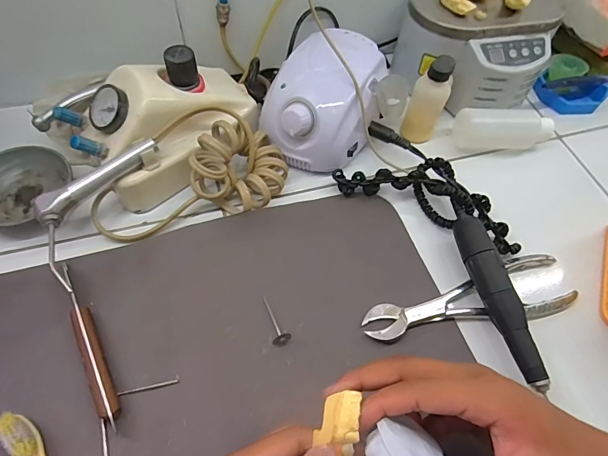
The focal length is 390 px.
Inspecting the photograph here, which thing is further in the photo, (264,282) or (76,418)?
(264,282)

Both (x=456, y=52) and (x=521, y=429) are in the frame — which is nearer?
(x=521, y=429)

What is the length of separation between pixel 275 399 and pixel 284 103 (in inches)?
10.38

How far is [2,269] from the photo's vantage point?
1.145ft

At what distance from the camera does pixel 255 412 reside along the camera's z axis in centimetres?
28.5

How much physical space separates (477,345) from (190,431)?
0.23 meters

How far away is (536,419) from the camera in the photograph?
20.3 centimetres

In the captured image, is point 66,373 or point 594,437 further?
point 66,373

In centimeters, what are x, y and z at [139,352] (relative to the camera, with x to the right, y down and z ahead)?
(-12.8, 9.8, 30.5)

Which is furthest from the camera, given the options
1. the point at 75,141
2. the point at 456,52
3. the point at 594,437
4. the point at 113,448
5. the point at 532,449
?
the point at 456,52

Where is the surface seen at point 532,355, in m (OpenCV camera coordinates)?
(0.177, 0.098, 0.296)

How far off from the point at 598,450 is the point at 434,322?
13.8 centimetres

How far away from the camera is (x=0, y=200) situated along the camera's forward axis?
36.8cm

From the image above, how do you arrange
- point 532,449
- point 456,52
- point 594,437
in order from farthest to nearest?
point 456,52 → point 594,437 → point 532,449

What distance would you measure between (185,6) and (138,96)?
0.497 ft

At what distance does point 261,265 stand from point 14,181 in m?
0.25

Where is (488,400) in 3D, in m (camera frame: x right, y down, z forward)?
(0.099, 0.093, 0.206)

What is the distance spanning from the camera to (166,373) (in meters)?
0.30

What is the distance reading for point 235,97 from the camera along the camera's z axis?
1.323ft

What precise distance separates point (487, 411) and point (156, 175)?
31.6 centimetres

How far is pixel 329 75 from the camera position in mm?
384

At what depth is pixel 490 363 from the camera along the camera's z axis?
1.033 ft

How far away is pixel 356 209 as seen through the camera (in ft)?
1.29
